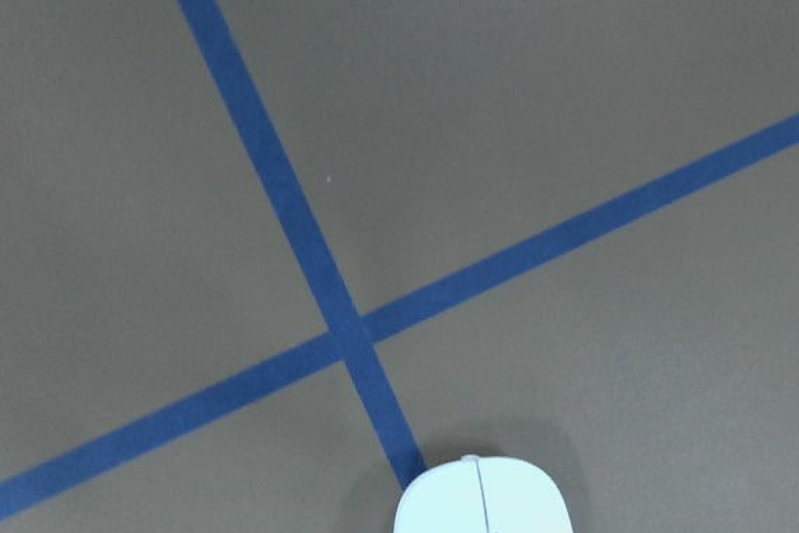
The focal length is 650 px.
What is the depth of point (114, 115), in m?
0.18
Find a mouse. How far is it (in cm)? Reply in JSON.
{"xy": [468, 498], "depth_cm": 19.5}
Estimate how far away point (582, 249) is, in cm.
21.6
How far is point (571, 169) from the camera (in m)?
0.21
